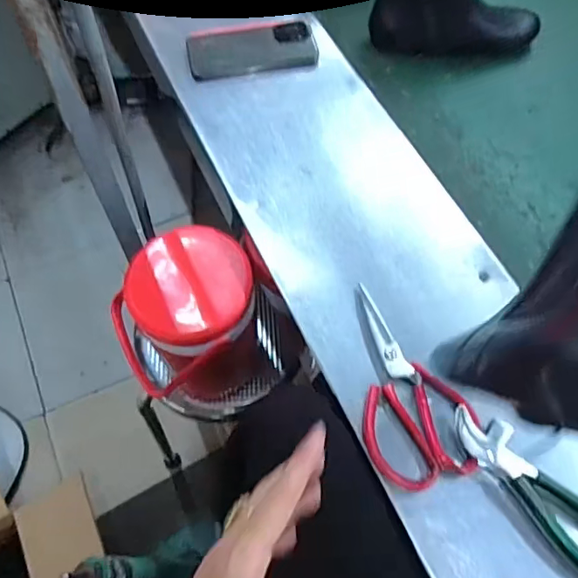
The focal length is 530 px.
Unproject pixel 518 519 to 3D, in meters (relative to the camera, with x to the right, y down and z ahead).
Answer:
(0.196, 0.196, 0.449)

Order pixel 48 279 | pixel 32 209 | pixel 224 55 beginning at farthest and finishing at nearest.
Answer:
pixel 32 209 → pixel 48 279 → pixel 224 55

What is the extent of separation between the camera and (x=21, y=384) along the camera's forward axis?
4.214 ft

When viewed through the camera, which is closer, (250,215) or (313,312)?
(313,312)

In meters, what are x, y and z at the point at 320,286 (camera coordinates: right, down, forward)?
(0.034, -0.002, 0.556)

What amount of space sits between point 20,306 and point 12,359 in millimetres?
138

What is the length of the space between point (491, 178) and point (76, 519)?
0.85m

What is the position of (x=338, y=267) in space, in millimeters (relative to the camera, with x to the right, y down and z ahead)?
(53, -23, 569)

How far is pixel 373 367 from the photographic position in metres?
0.51

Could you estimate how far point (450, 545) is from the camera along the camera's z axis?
44.5cm

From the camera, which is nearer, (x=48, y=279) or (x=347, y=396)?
(x=347, y=396)

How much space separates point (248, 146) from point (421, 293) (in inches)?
10.80

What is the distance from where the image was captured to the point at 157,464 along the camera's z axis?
1211mm

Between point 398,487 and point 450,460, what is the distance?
5.3 centimetres

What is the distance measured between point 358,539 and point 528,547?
14.2cm

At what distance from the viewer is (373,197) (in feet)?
2.00

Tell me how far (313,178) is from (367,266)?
132mm

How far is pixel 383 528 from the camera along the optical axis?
0.46 m

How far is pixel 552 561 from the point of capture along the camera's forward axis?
0.44m

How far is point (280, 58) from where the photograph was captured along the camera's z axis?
71.2 centimetres

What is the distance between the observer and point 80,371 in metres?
1.28

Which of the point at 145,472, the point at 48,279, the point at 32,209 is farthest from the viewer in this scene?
the point at 32,209

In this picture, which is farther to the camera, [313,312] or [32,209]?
[32,209]
